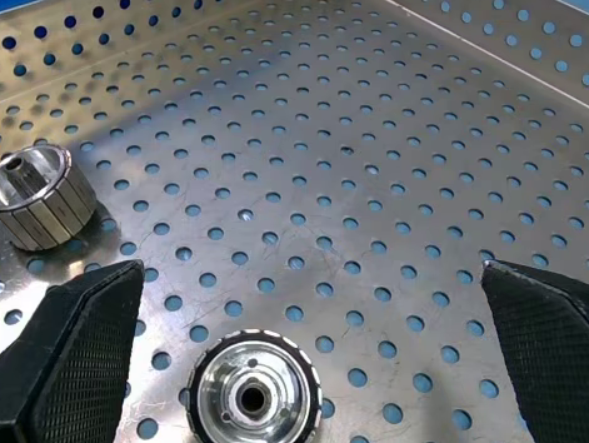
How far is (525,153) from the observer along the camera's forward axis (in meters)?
0.24

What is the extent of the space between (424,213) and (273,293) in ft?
0.25

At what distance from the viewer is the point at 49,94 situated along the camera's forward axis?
237 millimetres

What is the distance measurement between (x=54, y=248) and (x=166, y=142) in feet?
0.23

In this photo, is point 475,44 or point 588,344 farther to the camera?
point 475,44

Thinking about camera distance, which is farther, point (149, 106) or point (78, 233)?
point (149, 106)

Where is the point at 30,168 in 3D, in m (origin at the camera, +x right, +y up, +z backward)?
(-0.097, 0.019, -0.173)

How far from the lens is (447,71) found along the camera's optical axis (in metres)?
0.28

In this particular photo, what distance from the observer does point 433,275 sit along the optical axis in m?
0.19

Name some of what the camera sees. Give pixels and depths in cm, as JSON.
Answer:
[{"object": "roller", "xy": [251, 398], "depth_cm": 13.2}]

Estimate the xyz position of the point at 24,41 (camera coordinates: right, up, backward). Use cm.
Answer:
(-12.8, 8.5, -22.2)

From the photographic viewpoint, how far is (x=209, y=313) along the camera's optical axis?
0.17 metres

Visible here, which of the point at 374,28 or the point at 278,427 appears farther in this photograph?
the point at 374,28

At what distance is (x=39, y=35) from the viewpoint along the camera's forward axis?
0.23 metres

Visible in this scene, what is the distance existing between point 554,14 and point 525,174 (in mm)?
101

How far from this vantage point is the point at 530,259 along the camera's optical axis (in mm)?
203

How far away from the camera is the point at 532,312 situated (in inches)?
3.48

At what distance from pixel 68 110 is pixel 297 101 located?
113 mm
